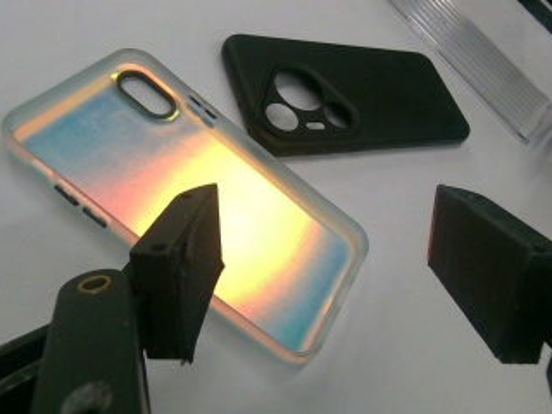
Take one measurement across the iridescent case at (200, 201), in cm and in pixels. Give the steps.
Actual size ≈ 15.5 cm
Endpoints: (58, 86), (335, 311)
Size in pixels = √((335 − 58)² + (311 − 86)²) = 357 px
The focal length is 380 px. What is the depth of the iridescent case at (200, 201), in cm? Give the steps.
Depth = focal length × actual size ÷ size in pixels = 380 × 15.5 ÷ 357 = 16.5 cm
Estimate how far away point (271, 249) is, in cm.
16.7
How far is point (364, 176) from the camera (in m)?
0.210
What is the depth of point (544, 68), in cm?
37.5
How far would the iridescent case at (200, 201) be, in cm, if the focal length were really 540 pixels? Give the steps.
Depth = focal length × actual size ÷ size in pixels = 540 × 15.5 ÷ 357 = 23.4 cm
